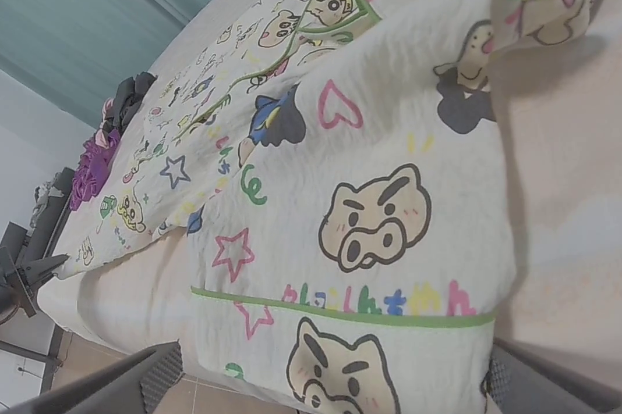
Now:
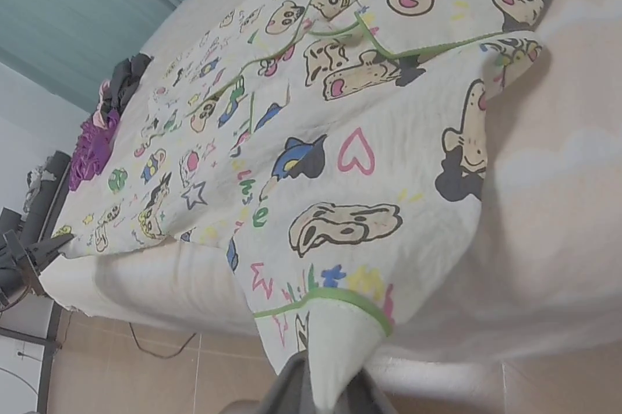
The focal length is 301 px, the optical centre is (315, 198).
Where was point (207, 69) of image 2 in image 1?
[200, 88]
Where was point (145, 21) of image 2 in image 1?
[152, 40]
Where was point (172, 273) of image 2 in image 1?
[144, 323]
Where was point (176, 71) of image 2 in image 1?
[173, 90]
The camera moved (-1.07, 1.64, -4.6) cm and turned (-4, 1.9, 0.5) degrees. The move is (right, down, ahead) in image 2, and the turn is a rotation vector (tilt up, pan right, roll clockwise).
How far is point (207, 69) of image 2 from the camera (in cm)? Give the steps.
Same point in image 1: (200, 88)
Lens distortion: too large to triangulate
Estimated depth ≈ 40.2 cm
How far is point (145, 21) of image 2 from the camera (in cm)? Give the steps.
Same point in image 1: (152, 40)
Lens distortion: too large to triangulate
Estimated depth ≈ 161.2 cm
